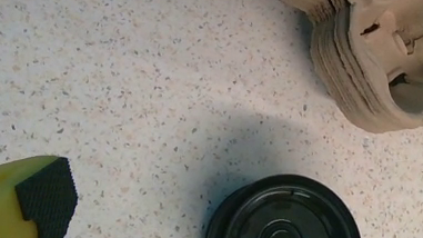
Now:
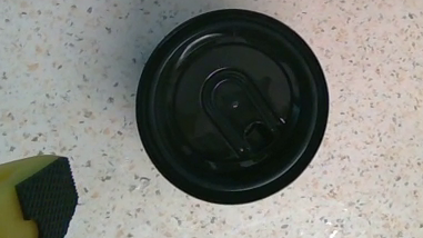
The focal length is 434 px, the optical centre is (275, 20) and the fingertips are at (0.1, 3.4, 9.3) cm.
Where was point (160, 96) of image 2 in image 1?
[232, 237]
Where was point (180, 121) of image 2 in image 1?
out of view
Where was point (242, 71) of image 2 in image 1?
[294, 225]
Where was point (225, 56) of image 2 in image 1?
[284, 210]
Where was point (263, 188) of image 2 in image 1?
out of view
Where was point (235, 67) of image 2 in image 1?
[289, 220]
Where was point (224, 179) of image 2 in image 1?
out of view
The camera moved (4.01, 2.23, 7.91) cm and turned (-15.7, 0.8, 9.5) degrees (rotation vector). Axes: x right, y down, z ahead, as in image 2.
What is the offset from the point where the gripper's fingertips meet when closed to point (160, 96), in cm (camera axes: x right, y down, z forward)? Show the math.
In image 1: (232, 237)
Lens distortion: small
With the camera's turn undone = (232, 237) rotated by (15.7, -0.8, -9.5) degrees = (254, 108)
Disparity in x = 254 − 160 = 94 px
Pixels from centre = 254 − 275 = -21 px
Depth = (focal length × move right − pixels from centre × move ahead) ÷ disparity = (434 × 4.01 − (-21) × 7.91) ÷ 94 = (1740.34 − (-166.11)) ÷ 94 = 1906.45 ÷ 94 = 20.3 cm
Right of the camera = (x − centre x) × depth ÷ focal length = (160 − 275) × 20.3 ÷ 434 = -5.4 cm
Down from the camera = (y − centre y) × depth ÷ focal length = (96 − 20) × 20.3 ÷ 434 = 3.6 cm
From the fingertips = (right, down, depth) − fingertips = (-5.4, 3.6, 20.3) − (0.1, 3.4, 9.3) = (-5.5, 0.2, 11.0) cm
Would closing now pinch that exact spot? no
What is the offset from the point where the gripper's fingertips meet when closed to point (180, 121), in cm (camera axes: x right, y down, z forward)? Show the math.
In image 1: out of view, so can't triangulate
Depth by eye ≈ 20.8 cm
Right of the camera = (x − centre x) × depth ÷ focal length = (180 − 275) × 20.8 ÷ 434 = -4.6 cm
Down from the camera = (y − centre y) × depth ÷ focal length = (121 − 20) × 20.8 ÷ 434 = 4.8 cm
From the fingertips = (right, down, depth) − fingertips = (-4.6, 4.8, 20.8) − (0.1, 3.4, 9.3) = (-4.7, 1.4, 11.5) cm
Would closing now pinch that exact spot? no
